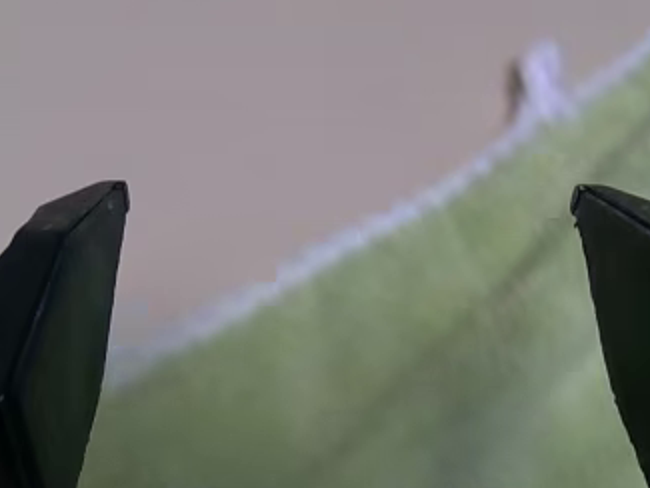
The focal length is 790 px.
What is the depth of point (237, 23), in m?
0.31
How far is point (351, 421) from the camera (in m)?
0.20
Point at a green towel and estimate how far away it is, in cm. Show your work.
Location: (429, 371)
Opposite edges: (442, 194), (635, 464)
Size in pixels = sqrt((635 - 442)**2 + (464 - 194)**2) = 332 px
Actual size ~ 8.9 cm
Distance from the camera = focal length * actual size / size in pixels = 790 * 8.9 / 332 = 21.2 cm
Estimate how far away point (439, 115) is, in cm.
27.4
